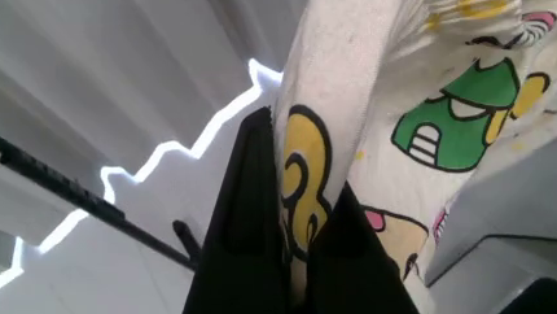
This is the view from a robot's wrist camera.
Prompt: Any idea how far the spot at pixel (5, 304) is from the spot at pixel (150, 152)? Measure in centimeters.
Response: 65 centimetres

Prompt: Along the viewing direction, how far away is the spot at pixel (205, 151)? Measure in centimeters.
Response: 137 centimetres

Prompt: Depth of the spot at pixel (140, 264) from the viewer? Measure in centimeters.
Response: 124 centimetres

